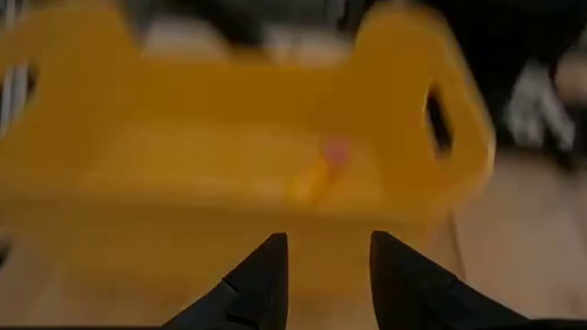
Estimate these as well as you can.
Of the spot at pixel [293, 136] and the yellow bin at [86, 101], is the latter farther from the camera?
no
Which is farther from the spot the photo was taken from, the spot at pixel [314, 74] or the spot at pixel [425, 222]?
the spot at pixel [314, 74]
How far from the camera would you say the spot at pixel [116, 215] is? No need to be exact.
about 15 centimeters
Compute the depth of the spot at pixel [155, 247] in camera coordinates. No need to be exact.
about 18 centimeters
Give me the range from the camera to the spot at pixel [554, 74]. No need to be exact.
about 30 centimeters
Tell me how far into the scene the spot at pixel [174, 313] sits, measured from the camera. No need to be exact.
about 23 centimeters
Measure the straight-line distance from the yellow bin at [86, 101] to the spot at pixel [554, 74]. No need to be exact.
about 37 centimeters
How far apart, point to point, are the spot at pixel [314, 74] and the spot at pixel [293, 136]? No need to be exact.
about 6 centimeters
